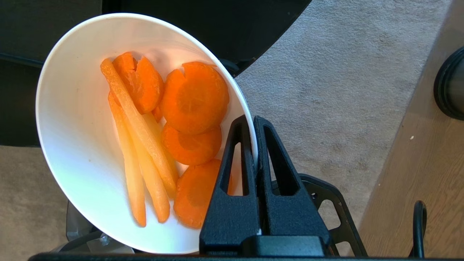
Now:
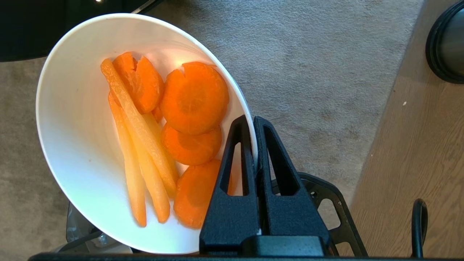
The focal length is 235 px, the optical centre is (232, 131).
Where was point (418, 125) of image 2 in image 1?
[424, 158]
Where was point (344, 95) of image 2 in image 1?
[355, 130]
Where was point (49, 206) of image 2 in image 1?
[65, 230]
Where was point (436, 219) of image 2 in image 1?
[438, 243]
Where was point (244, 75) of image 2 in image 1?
[260, 111]
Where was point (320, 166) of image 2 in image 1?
hidden
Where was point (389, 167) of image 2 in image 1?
[395, 196]
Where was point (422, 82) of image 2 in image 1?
[429, 118]
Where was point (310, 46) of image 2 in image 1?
[324, 84]
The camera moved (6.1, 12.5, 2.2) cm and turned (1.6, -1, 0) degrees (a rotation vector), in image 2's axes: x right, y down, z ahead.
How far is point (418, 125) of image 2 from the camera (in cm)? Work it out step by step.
Match in image 1: (424, 158)
Lens distortion: small
With the camera's turn undone = (424, 158) rotated by (-1.6, 1, 0) degrees = (432, 165)
Shift in y = 165 - 125 = 40 px
Pixels from centre = 165 - 131 = 34 px
Depth = (focal length * move down - pixels from centre * move ahead) / shift = (235 * 12.5 - 34 * 2.2) / 40 = (2937.5 - 74.8) / 40 = 2862.7 / 40 = 71.6 cm
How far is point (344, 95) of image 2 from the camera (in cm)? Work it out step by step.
Match in image 1: (355, 130)
Lens distortion: small
With the camera's turn undone = (355, 130) rotated by (-1.6, 1, 0) degrees = (360, 137)
Shift in y = 137 - 95 = 42 px
Pixels from centre = 137 - 131 = 6 px
Depth = (focal length * move down - pixels from centre * move ahead) / shift = (235 * 12.5 - 6 * 2.2) / 42 = (2937.5 - 13.2) / 42 = 2924.3 / 42 = 69.6 cm
